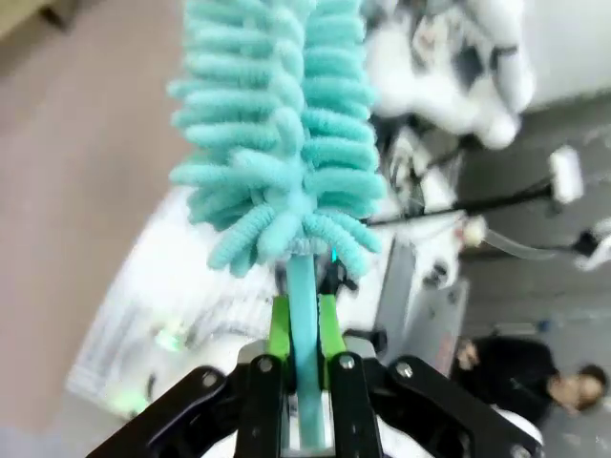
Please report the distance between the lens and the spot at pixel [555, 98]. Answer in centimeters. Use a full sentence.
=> In camera coordinates, the spot at pixel [555, 98] has a depth of 299.5 cm.
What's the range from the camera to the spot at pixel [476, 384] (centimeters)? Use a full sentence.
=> Along the camera's viewing axis, the spot at pixel [476, 384] is 144.0 cm out.
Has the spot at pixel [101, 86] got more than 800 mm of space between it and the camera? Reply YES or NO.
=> NO
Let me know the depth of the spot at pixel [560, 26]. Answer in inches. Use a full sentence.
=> The spot at pixel [560, 26] appears at a camera distance of 89.0 in.
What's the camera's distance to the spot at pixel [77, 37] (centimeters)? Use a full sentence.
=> From where the picture was taken, the spot at pixel [77, 37] is about 47.9 cm away.
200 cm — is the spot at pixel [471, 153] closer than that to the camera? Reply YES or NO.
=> NO
